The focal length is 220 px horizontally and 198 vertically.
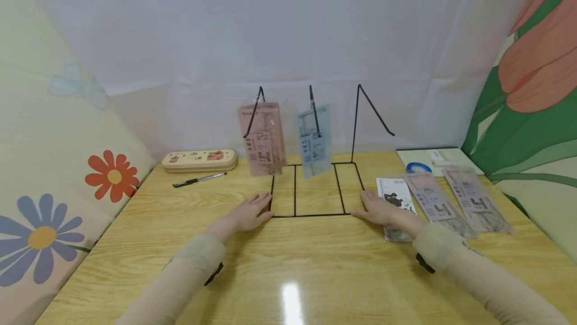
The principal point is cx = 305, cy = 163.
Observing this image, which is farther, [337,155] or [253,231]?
[337,155]

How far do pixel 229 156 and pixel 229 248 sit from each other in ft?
1.00

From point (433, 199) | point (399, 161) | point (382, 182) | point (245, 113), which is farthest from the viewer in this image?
point (399, 161)

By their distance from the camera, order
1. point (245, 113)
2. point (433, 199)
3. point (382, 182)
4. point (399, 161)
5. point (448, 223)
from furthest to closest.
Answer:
point (399, 161) → point (382, 182) → point (433, 199) → point (448, 223) → point (245, 113)

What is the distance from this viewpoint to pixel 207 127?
68.3cm

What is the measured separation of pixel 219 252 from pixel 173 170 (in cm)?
40.6

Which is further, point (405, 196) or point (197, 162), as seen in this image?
point (197, 162)

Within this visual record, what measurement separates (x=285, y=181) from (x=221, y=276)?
0.983 feet

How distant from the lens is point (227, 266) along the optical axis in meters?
0.45

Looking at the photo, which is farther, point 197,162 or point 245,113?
point 197,162

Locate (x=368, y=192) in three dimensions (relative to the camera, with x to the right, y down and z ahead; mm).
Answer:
(171, 87, 597)

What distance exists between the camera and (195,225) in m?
0.52

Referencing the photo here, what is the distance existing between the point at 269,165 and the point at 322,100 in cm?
25.9

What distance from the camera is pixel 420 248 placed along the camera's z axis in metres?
0.38

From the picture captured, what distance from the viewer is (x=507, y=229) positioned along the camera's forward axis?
498 millimetres

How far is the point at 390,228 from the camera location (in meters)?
0.51

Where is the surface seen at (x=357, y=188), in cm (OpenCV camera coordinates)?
(14.6, 8.0, 61.6)

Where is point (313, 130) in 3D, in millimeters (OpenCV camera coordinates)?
(17, -79, 486)

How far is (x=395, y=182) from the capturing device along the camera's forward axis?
62.4 cm

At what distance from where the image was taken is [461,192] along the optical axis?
1.910ft

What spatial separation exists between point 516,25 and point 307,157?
61.9 cm

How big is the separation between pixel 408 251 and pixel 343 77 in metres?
0.49

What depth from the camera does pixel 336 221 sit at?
535mm
